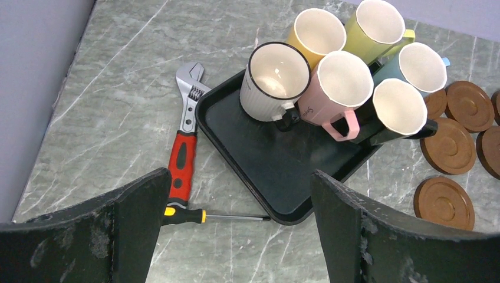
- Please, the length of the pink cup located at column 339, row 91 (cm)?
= 10.9
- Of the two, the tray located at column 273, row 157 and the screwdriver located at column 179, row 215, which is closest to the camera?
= screwdriver
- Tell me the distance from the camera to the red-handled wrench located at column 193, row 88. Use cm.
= 40.5
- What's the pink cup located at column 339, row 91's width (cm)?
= 7.3
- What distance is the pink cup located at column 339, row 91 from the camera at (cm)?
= 35.3
